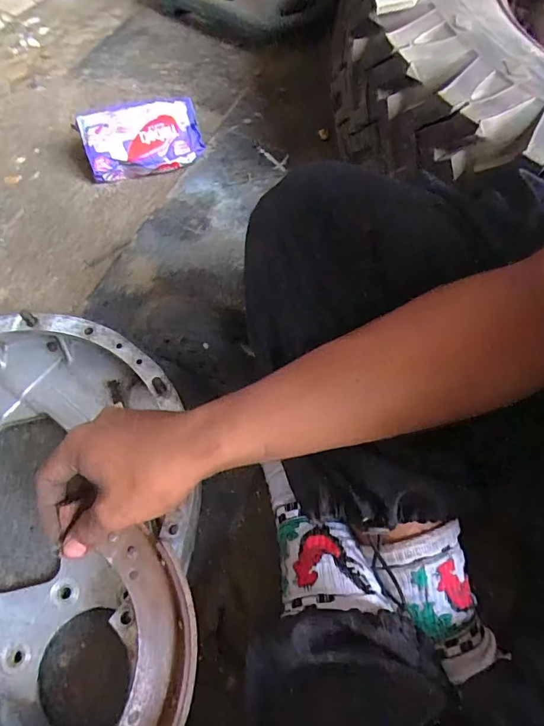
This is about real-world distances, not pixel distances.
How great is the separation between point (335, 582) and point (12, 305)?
47.1 centimetres

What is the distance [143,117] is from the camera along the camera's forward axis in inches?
23.89

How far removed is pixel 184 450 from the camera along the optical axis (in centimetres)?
27.0

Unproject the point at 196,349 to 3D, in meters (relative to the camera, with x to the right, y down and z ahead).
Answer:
(-0.070, -0.012, 0.415)

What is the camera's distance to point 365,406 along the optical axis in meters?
0.283

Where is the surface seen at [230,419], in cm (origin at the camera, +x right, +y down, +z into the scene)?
(-2.5, 3.5, 27.4)

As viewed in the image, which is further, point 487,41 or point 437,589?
point 487,41

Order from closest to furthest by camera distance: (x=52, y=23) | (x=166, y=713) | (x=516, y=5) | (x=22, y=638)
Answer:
(x=166, y=713) → (x=22, y=638) → (x=516, y=5) → (x=52, y=23)

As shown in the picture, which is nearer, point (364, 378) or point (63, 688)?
point (364, 378)

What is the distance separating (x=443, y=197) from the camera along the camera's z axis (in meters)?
0.366

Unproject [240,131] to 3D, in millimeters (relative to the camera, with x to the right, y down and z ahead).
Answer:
(-48, -350, 678)

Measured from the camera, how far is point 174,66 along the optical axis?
72.3 centimetres

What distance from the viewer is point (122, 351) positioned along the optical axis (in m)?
0.450

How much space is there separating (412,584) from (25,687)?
0.332 meters

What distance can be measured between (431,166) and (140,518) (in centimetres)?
42.6

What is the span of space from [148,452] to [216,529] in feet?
0.677

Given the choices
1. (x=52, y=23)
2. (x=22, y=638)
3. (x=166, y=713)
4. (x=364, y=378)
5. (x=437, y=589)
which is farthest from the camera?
(x=52, y=23)

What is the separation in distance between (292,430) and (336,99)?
1.589 ft

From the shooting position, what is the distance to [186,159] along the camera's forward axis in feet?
2.082

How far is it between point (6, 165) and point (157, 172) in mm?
211

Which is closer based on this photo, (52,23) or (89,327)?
(89,327)

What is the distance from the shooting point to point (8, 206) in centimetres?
59.6

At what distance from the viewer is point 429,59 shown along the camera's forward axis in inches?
17.32
